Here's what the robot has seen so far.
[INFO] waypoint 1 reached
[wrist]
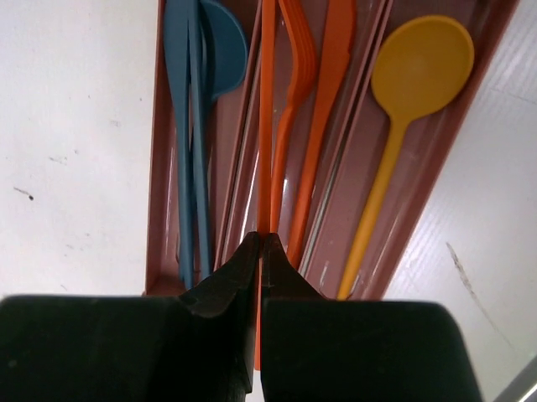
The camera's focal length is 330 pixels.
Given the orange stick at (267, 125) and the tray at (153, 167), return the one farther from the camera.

tray

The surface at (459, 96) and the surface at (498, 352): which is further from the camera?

surface at (498, 352)

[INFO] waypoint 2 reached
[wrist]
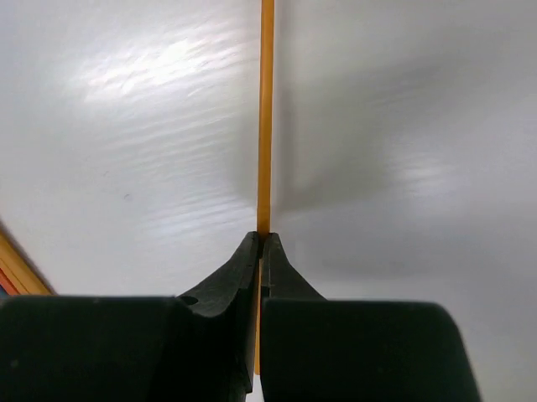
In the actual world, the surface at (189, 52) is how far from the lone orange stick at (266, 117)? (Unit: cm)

4.2

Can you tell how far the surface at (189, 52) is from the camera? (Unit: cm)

13.7

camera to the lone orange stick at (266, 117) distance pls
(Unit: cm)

14.1

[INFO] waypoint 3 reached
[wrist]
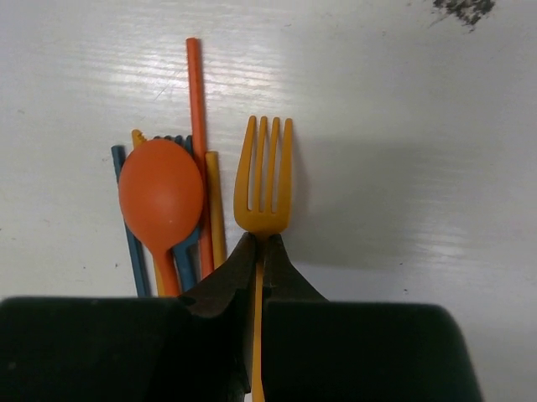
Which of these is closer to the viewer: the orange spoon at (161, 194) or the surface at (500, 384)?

orange spoon at (161, 194)

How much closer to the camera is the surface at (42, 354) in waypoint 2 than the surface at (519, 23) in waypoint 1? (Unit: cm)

11.0

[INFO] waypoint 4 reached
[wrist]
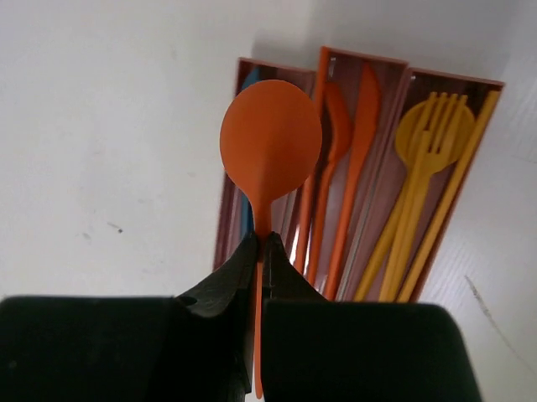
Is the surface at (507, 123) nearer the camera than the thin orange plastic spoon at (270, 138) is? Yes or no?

no

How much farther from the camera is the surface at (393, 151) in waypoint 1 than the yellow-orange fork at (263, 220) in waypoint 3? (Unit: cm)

2.6

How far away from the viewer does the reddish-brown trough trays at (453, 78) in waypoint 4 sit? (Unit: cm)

16.8

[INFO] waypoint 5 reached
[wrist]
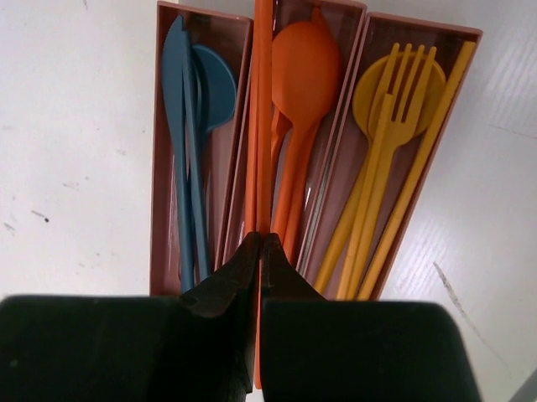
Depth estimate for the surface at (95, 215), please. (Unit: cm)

23.9

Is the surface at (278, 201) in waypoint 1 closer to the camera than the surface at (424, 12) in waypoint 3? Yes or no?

no

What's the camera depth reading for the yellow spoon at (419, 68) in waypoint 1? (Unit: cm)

14.4

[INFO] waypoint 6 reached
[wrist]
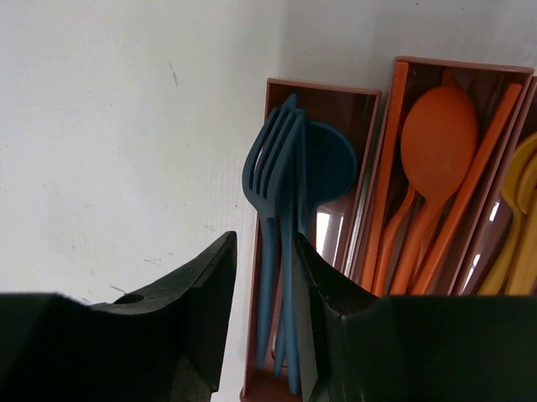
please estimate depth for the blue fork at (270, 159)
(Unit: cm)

13.8

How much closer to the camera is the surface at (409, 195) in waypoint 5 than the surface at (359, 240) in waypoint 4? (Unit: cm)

6.3

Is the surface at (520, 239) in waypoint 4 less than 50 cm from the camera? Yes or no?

yes

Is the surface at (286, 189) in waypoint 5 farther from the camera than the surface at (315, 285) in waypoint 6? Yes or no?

yes

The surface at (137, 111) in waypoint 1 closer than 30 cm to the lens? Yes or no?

yes

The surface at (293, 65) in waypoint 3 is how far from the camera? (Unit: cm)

12.3

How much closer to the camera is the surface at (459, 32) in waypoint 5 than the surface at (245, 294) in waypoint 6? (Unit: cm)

7.9

